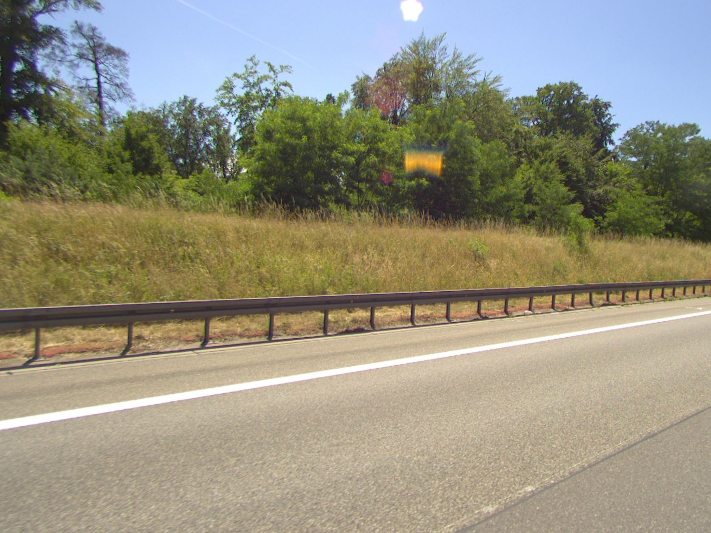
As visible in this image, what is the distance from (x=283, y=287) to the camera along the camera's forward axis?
42.0ft

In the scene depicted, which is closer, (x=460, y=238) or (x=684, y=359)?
(x=684, y=359)

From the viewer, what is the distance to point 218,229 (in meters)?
14.4

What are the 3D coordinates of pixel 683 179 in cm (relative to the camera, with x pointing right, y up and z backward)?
(3486, 886, -5278)

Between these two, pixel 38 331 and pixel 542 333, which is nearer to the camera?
pixel 38 331

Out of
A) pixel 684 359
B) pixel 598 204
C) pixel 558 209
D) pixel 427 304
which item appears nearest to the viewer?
pixel 684 359

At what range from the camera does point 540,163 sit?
1755 inches

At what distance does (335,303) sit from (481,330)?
3.35m

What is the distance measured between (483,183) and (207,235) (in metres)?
23.3

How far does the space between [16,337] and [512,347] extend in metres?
8.35

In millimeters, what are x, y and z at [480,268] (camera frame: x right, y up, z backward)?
(4578, -71, -18518)

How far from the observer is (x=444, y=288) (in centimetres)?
1628

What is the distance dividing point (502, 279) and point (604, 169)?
1770 inches

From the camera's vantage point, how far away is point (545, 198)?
3922 centimetres

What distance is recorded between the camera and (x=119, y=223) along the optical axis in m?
12.7

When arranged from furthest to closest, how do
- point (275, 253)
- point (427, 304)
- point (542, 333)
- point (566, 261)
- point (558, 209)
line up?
1. point (558, 209)
2. point (566, 261)
3. point (427, 304)
4. point (275, 253)
5. point (542, 333)

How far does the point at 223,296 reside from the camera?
1198 cm

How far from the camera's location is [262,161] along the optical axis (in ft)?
82.1

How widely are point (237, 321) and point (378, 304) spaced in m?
3.23

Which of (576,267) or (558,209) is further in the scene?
(558,209)

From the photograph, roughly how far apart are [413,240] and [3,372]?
12698 mm

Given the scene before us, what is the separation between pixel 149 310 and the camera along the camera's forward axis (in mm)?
9114

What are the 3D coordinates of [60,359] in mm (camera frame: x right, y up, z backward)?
(-4513, -1375, -8165)
